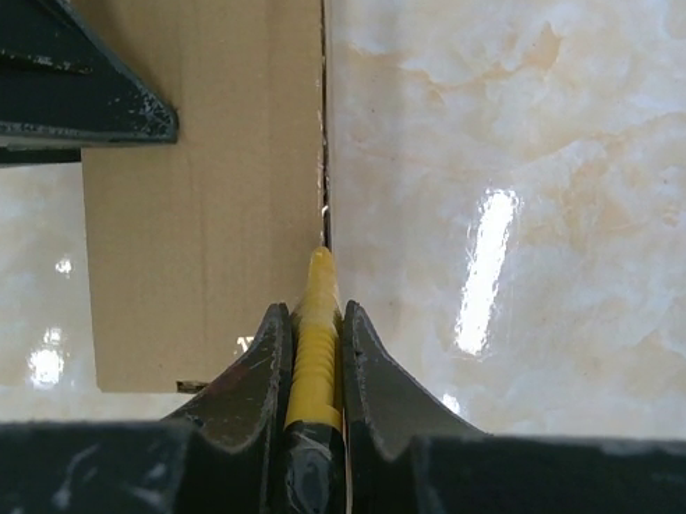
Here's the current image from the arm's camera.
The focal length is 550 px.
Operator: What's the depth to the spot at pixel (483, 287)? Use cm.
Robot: Its depth is about 26.2 centimeters.
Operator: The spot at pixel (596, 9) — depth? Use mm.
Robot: Around 241 millimeters.
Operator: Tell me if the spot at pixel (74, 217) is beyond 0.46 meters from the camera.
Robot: no
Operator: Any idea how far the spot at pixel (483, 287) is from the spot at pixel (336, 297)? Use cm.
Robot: Approximately 12.9 centimeters.
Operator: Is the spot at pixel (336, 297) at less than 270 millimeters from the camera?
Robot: yes
